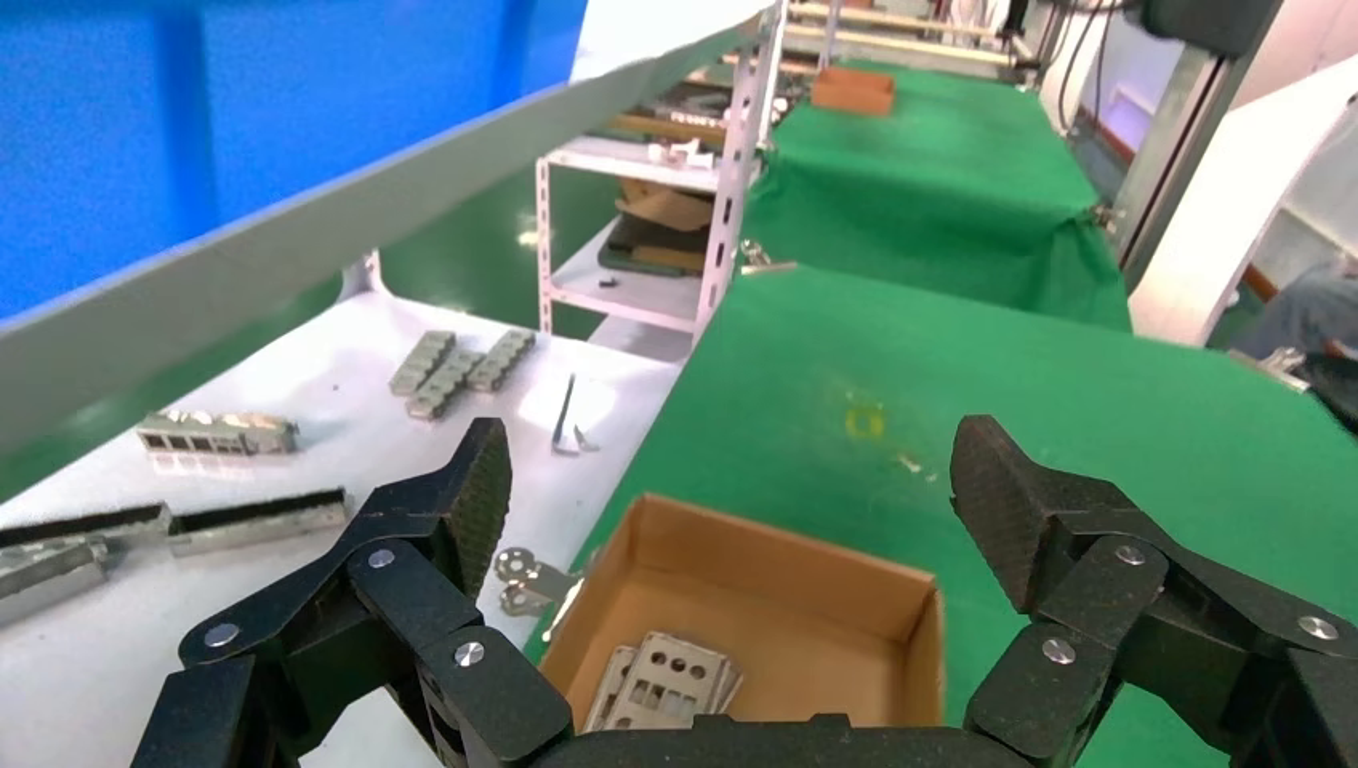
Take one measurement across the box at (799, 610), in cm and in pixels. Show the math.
Physical size: about 20.4 cm
Opposite edges: (570, 612), (940, 609)
Apparent size = sqrt((940 - 570)^2 + (612 - 609)^2) = 370 px
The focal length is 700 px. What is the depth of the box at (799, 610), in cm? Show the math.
Depth = focal length * physical size / apparent size = 700 * 20.4 / 370 = 38.6 cm
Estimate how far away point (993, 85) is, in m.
1.968
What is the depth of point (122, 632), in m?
0.486
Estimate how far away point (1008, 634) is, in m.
0.435
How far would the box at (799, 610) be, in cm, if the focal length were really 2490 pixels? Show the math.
Depth = focal length * physical size / apparent size = 2490 * 20.4 / 370 = 137.3 cm
